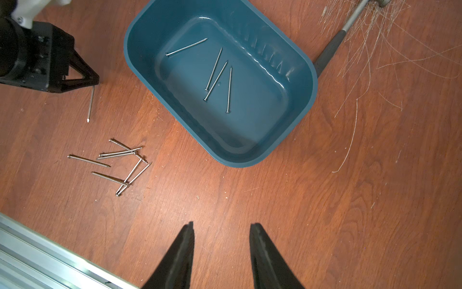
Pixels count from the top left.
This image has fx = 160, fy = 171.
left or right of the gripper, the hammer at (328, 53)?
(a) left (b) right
(b)
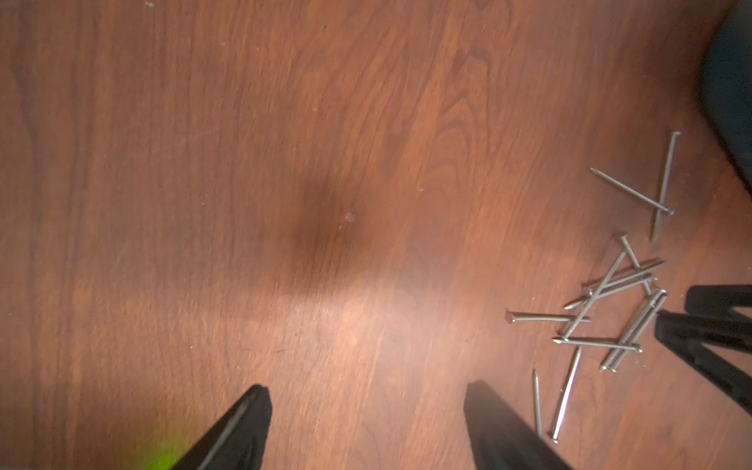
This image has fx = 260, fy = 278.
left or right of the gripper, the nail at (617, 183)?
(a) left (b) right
(b)
